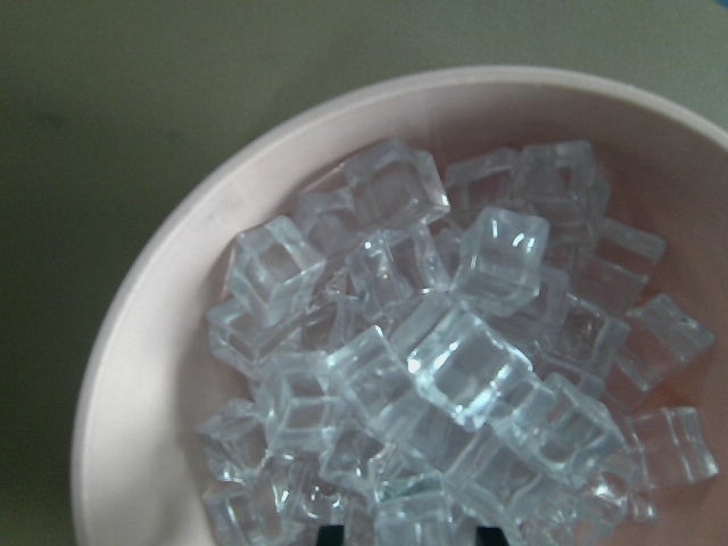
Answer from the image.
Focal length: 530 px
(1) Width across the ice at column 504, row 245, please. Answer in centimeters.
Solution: about 2.3 cm
